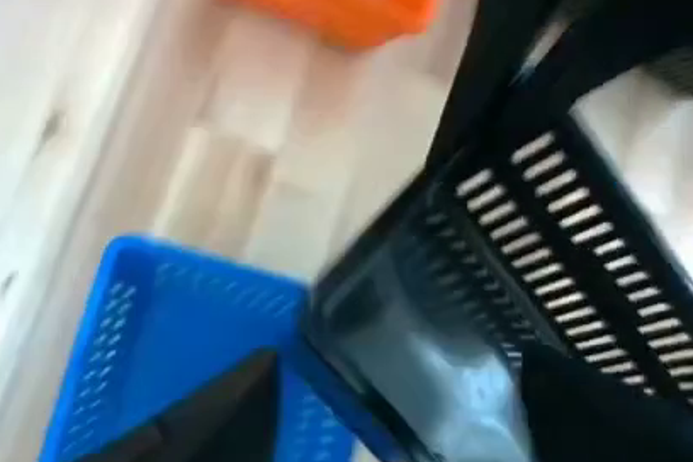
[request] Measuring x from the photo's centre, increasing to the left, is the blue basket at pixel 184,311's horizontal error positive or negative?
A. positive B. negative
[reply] A
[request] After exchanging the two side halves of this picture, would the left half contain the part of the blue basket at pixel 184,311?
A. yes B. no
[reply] B
